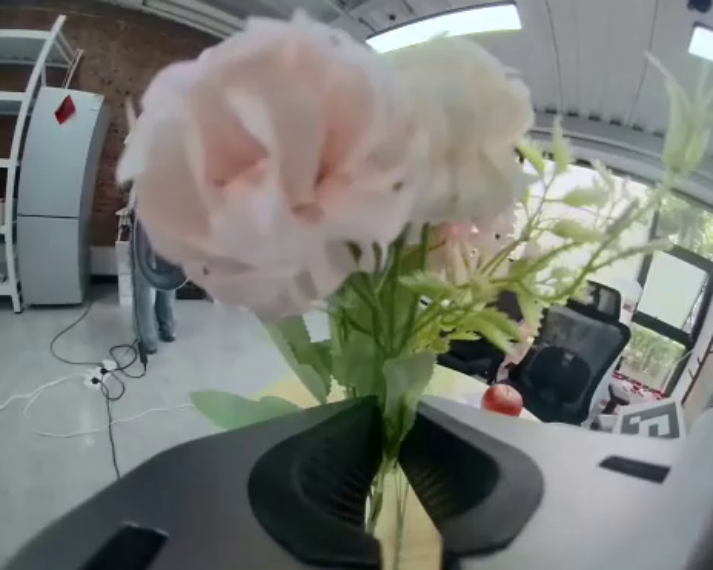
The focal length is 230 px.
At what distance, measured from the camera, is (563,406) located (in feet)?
2.734

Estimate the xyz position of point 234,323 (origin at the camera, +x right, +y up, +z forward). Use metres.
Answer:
(-1.001, -0.309, 1.807)

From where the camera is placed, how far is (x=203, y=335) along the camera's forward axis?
152.2 cm

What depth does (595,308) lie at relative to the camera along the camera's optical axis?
0.853m

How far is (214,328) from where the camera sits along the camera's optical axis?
164.8 cm

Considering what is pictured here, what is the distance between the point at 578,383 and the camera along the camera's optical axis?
2.623 ft

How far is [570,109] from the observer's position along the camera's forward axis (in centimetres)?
140.6

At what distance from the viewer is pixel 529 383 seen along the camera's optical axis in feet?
3.302

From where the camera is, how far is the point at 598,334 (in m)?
0.806

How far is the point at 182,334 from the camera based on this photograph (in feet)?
4.764

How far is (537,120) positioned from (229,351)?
3.569 m

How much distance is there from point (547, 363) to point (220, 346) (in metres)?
2.020

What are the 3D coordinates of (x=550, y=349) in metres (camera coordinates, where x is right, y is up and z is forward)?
(1.034, -0.354, 0.966)

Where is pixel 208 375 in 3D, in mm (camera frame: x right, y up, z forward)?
(-866, -515, 1200)
